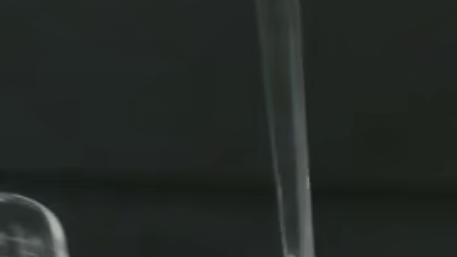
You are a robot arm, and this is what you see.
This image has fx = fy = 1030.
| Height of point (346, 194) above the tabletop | 0 centimeters |
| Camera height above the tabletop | 43 centimeters |
